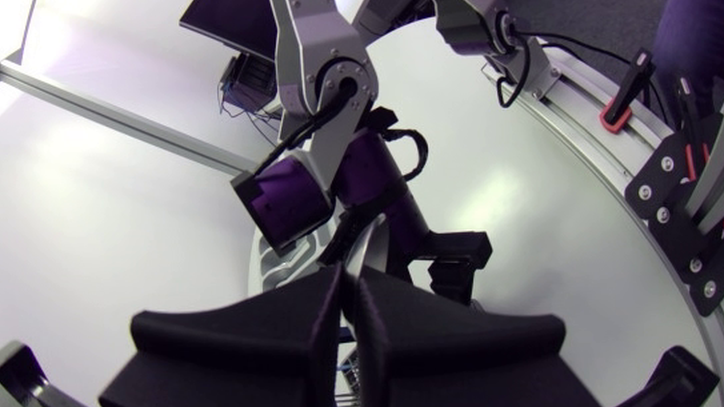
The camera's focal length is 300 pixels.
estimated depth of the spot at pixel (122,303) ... 0.59 metres
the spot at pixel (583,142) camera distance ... 0.26 metres
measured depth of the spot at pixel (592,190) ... 0.27 metres
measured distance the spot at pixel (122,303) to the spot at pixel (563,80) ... 1.04 metres
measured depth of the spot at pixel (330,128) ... 0.19 metres
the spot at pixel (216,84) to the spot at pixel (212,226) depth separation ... 0.70 metres
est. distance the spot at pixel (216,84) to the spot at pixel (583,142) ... 2.01 metres
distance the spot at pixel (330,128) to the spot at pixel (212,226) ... 0.98 metres
